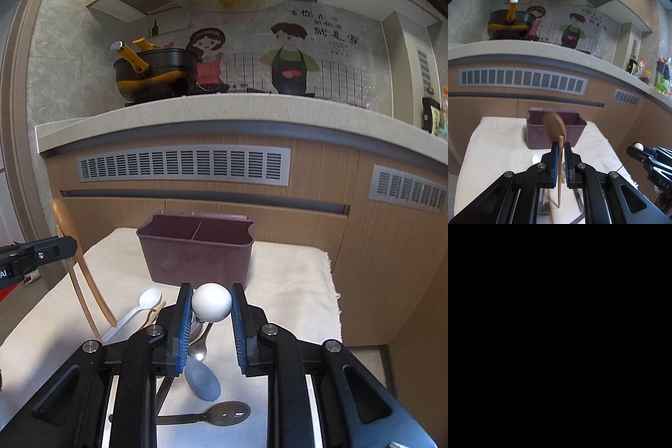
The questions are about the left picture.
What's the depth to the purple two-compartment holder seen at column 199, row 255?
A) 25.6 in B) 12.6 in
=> B
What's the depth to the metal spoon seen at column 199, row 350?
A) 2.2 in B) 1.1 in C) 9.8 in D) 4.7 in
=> C
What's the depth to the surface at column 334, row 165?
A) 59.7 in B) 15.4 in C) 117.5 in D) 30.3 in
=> B
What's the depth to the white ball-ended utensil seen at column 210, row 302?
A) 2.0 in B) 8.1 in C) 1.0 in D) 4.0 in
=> D
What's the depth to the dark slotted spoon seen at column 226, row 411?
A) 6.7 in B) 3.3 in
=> A
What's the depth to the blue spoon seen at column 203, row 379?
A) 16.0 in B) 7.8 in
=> B
